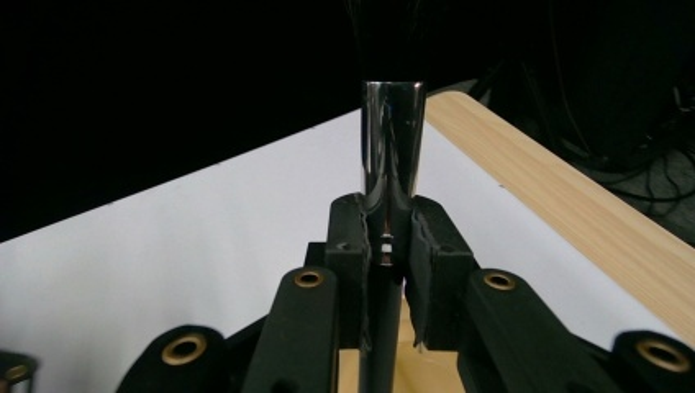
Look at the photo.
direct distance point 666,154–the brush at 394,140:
161.4 centimetres
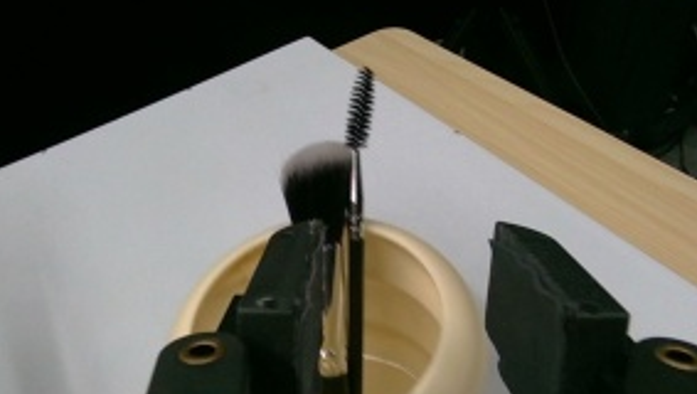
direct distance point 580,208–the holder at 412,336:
17.6 centimetres
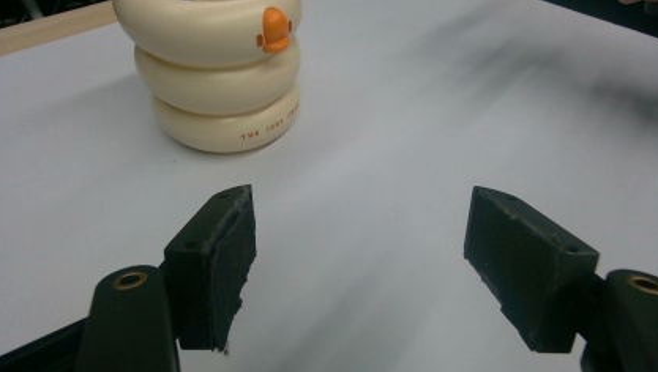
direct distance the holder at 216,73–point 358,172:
11.0 centimetres
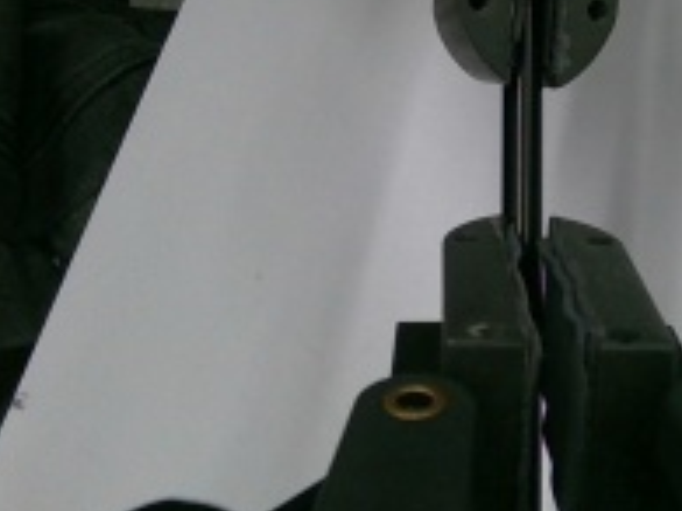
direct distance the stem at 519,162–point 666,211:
11.3 centimetres
